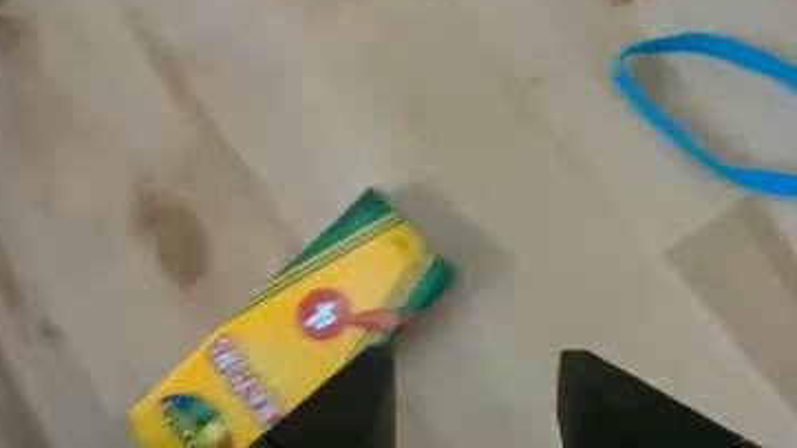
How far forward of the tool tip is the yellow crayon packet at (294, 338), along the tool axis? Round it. 8 centimetres.
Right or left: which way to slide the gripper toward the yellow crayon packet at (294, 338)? Left.
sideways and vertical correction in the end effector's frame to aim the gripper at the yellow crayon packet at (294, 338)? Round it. 4 centimetres left, then 3 centimetres down.
